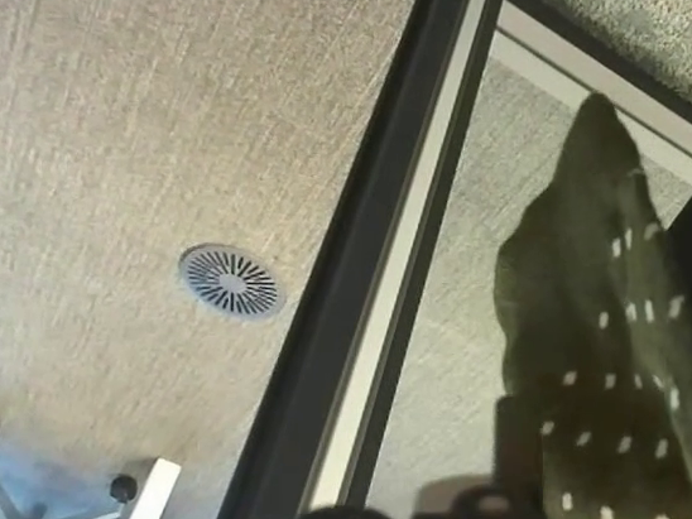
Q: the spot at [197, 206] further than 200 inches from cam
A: No
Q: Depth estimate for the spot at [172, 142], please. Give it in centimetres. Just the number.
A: 195.3
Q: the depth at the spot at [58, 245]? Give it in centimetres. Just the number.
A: 234.2
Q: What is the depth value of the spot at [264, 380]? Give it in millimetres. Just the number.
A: 2581
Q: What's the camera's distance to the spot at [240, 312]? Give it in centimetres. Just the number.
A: 235.5
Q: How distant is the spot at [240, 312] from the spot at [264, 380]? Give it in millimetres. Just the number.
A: 304
